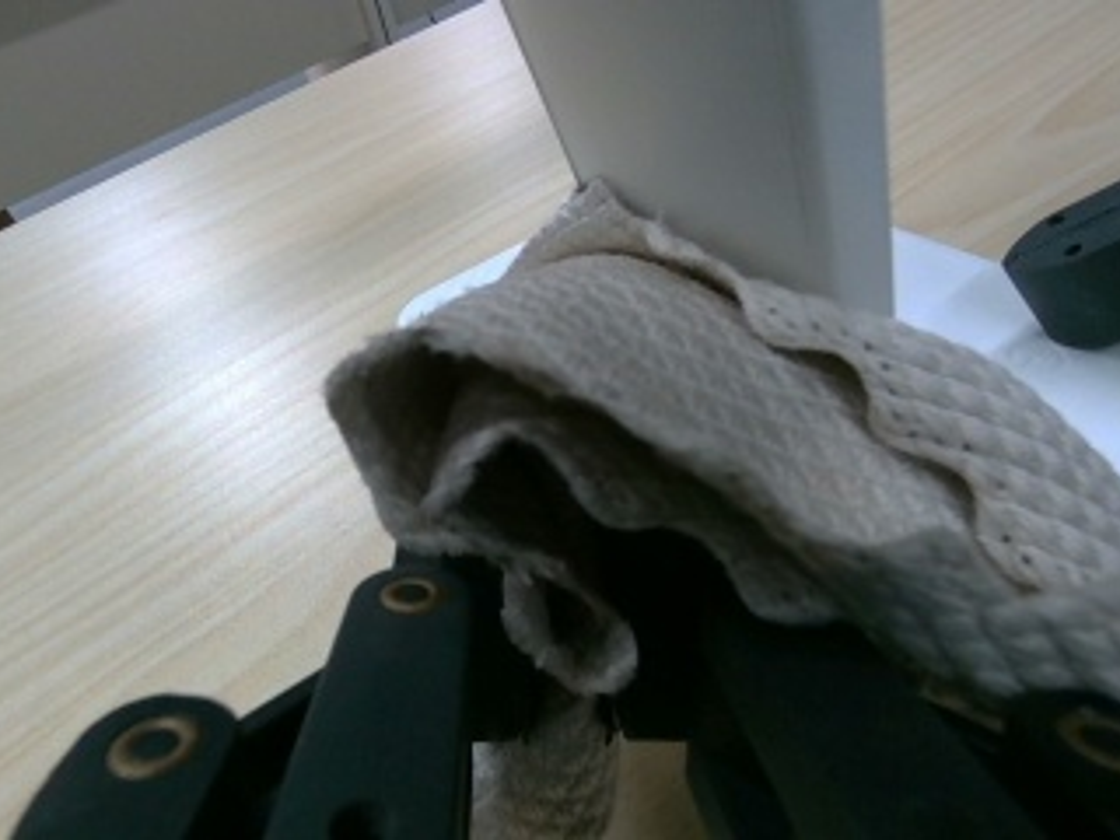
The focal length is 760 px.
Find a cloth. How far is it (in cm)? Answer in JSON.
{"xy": [722, 456], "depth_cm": 6.6}
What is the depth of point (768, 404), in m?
0.069
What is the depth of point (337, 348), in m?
0.246
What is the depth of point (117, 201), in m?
0.387
